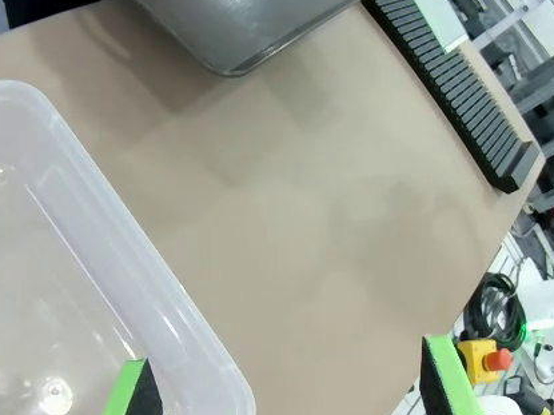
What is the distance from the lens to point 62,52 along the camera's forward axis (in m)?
0.47

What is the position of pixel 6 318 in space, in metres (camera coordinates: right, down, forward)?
(-0.224, 0.092, 0.351)

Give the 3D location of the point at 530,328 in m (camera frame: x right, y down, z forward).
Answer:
(0.536, 0.248, 0.900)

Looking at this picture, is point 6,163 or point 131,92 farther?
point 131,92

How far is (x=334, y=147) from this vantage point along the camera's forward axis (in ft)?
2.06

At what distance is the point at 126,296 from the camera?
39.2 cm

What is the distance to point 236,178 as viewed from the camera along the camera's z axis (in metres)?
0.53

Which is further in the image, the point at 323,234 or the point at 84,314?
the point at 323,234

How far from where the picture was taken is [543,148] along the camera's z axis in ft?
7.92

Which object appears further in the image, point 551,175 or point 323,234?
point 551,175

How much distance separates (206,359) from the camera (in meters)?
0.34

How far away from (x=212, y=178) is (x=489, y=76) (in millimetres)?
770

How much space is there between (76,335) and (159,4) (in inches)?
13.35

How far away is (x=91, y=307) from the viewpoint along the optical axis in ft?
1.29

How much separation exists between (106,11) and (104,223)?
0.30 meters

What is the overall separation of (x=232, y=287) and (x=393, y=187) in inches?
11.65

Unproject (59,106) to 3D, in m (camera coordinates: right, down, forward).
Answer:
(-0.216, -0.104, 0.445)

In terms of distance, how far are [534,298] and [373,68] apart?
1.950 ft

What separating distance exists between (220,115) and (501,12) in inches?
143.16

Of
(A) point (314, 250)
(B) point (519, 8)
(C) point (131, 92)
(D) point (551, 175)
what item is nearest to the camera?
(C) point (131, 92)

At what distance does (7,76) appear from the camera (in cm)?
42.4

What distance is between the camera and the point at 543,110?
242.1 cm

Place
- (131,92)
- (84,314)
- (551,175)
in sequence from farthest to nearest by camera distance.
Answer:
1. (551,175)
2. (131,92)
3. (84,314)
